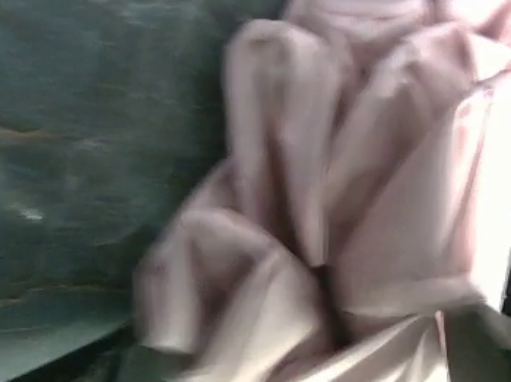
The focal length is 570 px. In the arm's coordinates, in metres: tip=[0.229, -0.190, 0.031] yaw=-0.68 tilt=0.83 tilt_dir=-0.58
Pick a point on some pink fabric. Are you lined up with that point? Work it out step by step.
Pink fabric: pixel (466, 69)
Spot straight below the gripper: (313, 306)
Gap right in the picture ≈ 0.039 m
Gap up in the picture ≈ 0.056 m
Picture right, in the arm's axes = (cos(yaw), sin(yaw)) = (cos(-0.68), sin(-0.68)) = (0.778, -0.629)
Picture up, in the arm's axes = (-sin(yaw), cos(yaw)) = (0.629, 0.778)
Move = gap right × picture right + gap up × picture up = 0.039 × (0.778, -0.629) + 0.056 × (0.629, 0.778) = (0.066, 0.019) m
Goal = tip + move = (0.229, -0.190) + (0.066, 0.019) = (0.295, -0.171) m
Distance to move = √(0.066² + 0.019²) = 0.069 m
Lined up (within 0.02 m)? 0.069 ≥ 0.02, so no
